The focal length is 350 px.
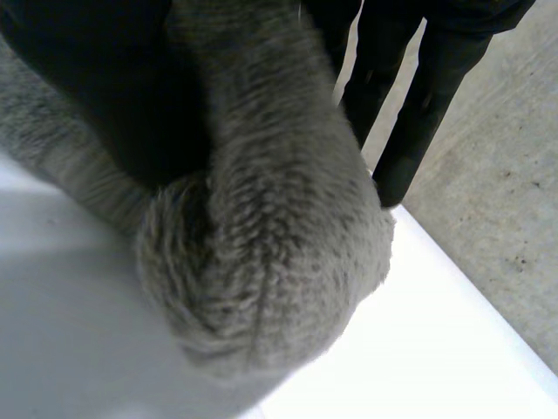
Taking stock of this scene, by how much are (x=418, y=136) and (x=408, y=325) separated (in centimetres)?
16.0

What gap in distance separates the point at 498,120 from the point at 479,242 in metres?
0.20

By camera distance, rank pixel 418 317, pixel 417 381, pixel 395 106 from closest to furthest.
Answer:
pixel 417 381
pixel 418 317
pixel 395 106

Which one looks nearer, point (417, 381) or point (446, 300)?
point (417, 381)

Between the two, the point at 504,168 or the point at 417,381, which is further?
the point at 504,168

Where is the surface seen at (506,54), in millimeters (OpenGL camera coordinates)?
(364, 241, -538)

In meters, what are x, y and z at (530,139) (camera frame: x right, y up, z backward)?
(0.386, 0.102, -0.516)

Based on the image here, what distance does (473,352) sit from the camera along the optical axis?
0.950 feet

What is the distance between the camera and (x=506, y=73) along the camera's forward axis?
537 millimetres

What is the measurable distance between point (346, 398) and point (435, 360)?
113 mm

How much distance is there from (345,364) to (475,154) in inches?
20.54

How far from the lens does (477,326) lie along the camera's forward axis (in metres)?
0.36

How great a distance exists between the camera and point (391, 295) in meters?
0.25

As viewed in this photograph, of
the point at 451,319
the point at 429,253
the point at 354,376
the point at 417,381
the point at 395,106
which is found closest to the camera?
the point at 354,376

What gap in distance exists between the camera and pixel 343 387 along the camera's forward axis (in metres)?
0.14

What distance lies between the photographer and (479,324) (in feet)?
1.23

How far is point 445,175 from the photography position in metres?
0.58

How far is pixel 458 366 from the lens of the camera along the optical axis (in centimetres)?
24.3

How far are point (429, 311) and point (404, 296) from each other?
34 millimetres

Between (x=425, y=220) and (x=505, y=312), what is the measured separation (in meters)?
0.18

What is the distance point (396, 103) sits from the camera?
631 mm

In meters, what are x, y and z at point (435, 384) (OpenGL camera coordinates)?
(0.094, -0.104, -0.200)

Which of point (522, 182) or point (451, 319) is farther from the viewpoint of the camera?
point (522, 182)
